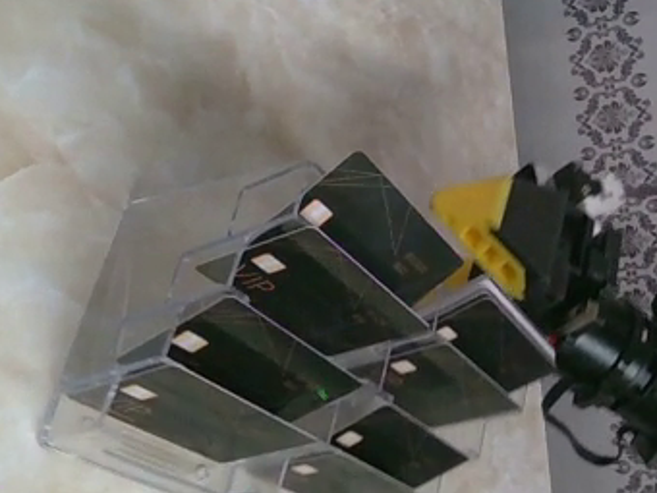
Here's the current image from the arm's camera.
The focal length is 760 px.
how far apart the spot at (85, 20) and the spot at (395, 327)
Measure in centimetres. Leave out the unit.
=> 17.9
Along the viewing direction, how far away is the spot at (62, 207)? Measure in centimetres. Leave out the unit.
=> 29.8
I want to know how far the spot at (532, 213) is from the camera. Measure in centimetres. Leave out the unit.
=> 36.2
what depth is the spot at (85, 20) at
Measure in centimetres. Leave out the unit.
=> 31.9
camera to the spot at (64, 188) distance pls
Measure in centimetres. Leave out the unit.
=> 30.1
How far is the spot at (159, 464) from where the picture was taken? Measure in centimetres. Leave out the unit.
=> 31.9
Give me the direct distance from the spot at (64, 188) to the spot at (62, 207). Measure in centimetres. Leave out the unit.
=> 0.8
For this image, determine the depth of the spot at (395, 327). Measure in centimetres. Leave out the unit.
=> 31.8
